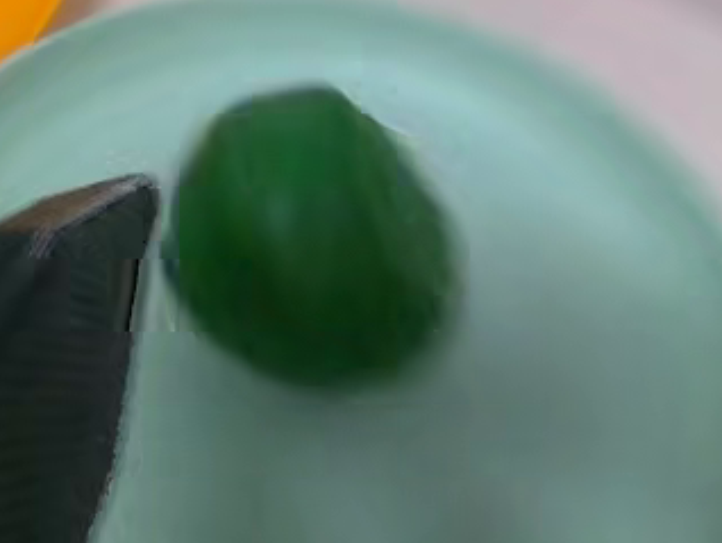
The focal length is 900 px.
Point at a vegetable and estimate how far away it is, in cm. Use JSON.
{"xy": [312, 237], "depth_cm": 15.3}
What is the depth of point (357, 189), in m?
0.157
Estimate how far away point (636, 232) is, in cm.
23.3
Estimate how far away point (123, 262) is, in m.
0.088
